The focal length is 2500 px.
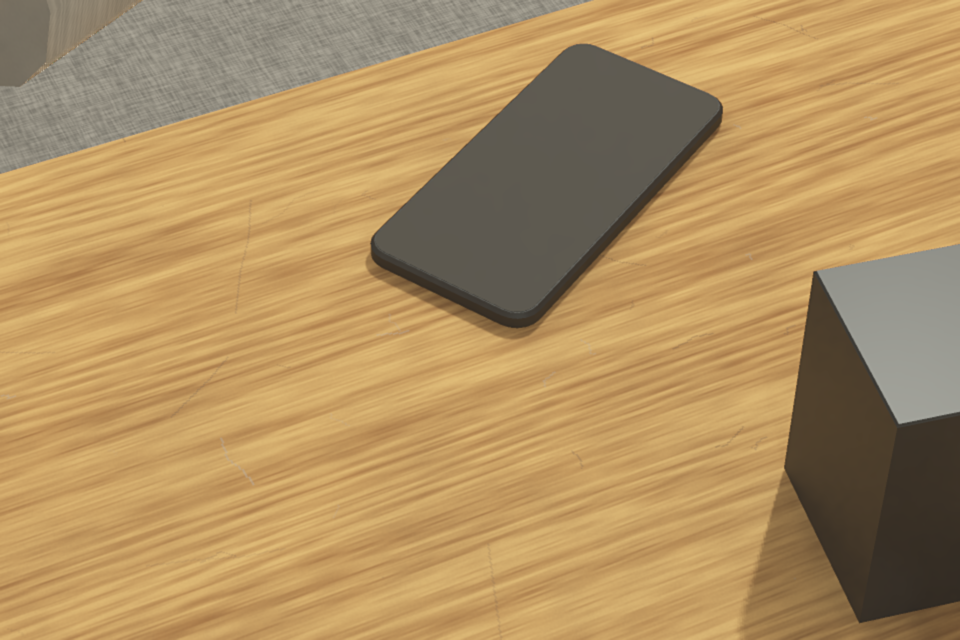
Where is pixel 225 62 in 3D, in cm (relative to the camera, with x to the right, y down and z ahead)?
(-20.2, -20.5, 198.2)

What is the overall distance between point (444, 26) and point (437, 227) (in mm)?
1084

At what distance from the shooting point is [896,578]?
818 mm

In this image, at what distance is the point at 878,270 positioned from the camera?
31.92 inches

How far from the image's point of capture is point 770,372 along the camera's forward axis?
91.3 cm

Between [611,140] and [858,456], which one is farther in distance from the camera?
[611,140]

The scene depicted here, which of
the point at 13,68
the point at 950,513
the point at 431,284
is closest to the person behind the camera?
the point at 13,68

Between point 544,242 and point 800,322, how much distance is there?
101mm

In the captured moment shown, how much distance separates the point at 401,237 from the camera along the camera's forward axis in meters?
0.950

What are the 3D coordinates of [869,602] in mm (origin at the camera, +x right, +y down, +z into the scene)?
(128, 93, 823)

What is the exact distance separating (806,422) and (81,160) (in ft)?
1.053

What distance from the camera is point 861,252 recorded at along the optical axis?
0.959 m

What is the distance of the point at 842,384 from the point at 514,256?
17.9cm

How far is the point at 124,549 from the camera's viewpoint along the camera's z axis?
33.44 inches

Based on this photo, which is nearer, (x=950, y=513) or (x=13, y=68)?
(x=13, y=68)

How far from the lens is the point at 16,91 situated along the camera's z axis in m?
1.953

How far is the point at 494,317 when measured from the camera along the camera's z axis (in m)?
0.926
